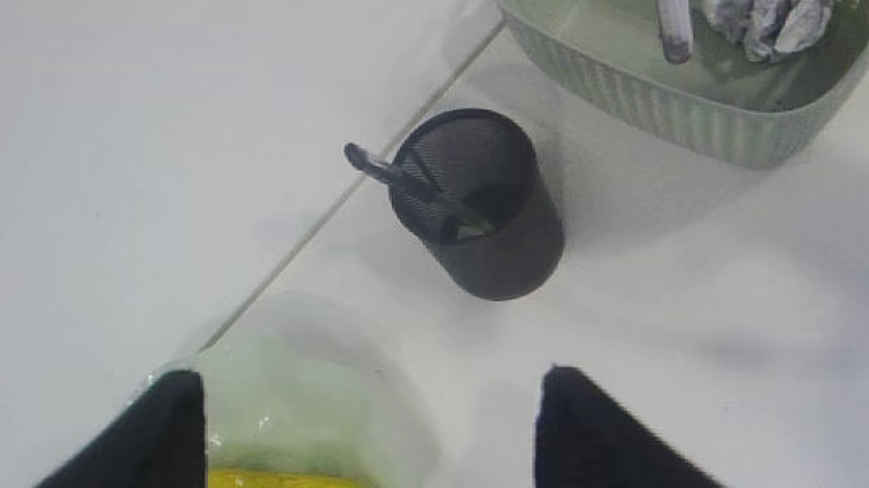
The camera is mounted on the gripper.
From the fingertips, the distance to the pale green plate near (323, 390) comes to 37.2 cm.
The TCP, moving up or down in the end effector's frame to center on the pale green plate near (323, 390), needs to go 20.0 cm down.
